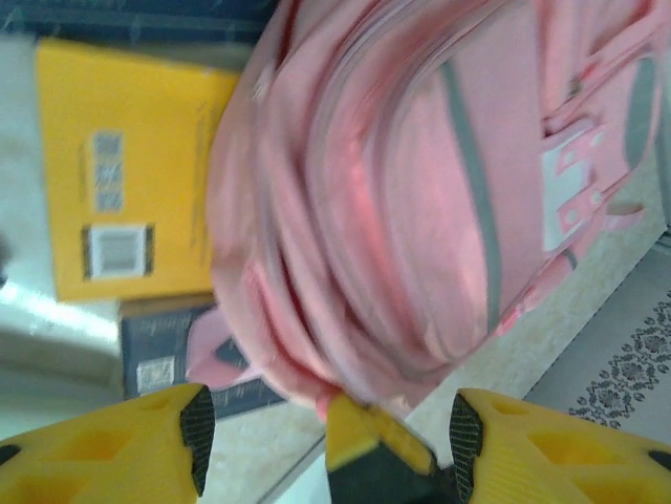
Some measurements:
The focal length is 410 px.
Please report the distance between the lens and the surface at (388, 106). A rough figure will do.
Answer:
about 8 in
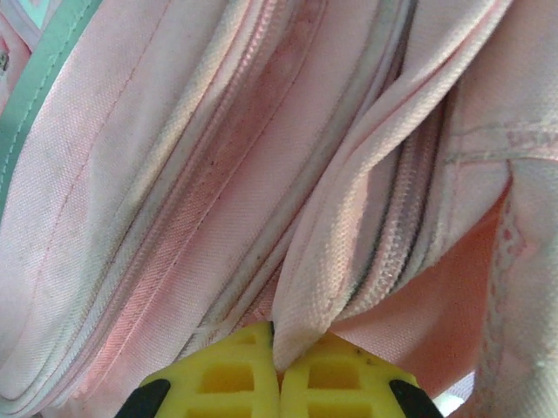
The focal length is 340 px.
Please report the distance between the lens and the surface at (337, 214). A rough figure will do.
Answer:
about 3 in
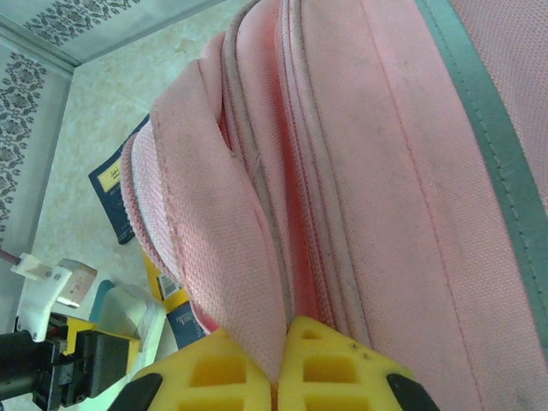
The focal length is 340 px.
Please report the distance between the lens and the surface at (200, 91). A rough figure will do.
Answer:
about 4 in
